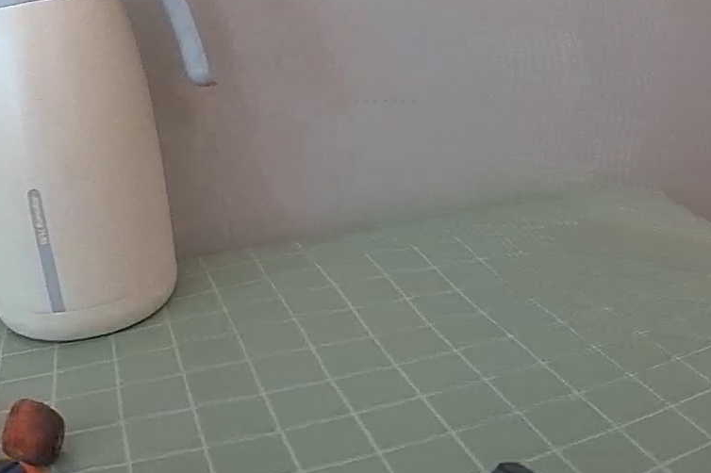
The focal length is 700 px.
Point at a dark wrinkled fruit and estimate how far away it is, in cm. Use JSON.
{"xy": [32, 430], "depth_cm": 30.1}
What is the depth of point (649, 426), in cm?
29.0
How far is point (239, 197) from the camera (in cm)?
53.9
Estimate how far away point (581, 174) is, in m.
0.60
